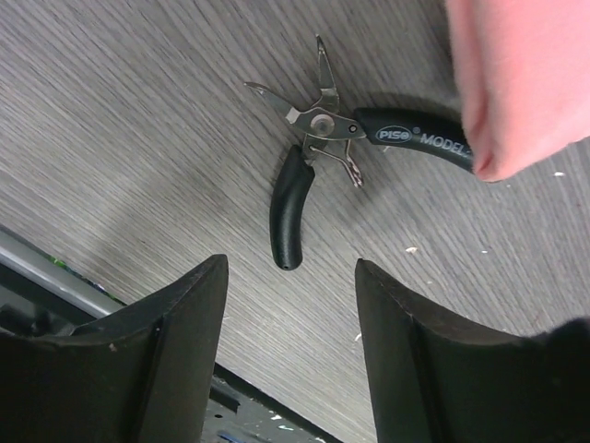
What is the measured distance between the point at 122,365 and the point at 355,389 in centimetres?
22.9

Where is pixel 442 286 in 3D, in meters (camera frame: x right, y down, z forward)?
(0.075, 0.032, 0.183)

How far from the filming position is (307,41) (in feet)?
0.374

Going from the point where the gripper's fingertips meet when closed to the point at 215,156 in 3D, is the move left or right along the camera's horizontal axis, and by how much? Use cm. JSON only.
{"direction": "left", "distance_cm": 2.9}

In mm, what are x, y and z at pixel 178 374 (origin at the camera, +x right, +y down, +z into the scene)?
(-28, 36, 85)

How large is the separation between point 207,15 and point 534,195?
141mm

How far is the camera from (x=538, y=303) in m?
0.188

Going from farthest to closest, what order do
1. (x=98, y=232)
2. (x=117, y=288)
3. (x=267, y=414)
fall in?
(x=267, y=414) → (x=117, y=288) → (x=98, y=232)

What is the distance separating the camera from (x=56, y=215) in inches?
6.47

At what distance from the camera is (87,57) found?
0.120 metres

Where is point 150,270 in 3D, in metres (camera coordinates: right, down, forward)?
(-0.075, 0.025, 0.186)

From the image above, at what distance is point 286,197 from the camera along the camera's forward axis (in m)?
0.139

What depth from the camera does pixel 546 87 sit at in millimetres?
84

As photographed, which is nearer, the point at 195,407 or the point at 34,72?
the point at 195,407

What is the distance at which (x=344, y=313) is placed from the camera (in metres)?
0.200

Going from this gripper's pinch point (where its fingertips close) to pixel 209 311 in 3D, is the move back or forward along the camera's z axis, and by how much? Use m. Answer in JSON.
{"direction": "back", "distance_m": 0.034}

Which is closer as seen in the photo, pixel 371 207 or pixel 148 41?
pixel 148 41

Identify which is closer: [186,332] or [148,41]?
[186,332]

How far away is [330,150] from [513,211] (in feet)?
0.277

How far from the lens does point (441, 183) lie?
0.145 meters

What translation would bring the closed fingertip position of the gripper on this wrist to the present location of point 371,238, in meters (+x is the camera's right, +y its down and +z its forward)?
(0.037, -0.010, 0.016)

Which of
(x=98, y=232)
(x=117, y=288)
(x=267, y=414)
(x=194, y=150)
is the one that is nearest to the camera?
(x=194, y=150)

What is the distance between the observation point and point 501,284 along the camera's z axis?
18.1 cm

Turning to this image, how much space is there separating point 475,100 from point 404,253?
8.9cm

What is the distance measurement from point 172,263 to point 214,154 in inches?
2.71

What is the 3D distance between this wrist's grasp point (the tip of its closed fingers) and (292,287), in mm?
43

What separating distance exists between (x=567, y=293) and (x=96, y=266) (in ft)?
0.795
